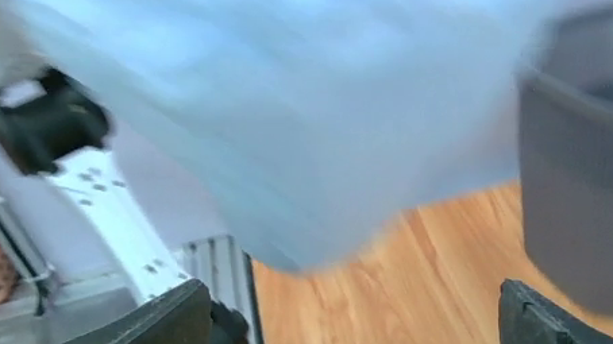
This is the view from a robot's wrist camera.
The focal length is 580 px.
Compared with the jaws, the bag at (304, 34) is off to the left.
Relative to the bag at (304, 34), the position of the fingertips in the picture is lower.
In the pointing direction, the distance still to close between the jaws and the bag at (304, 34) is 2.6 inches.
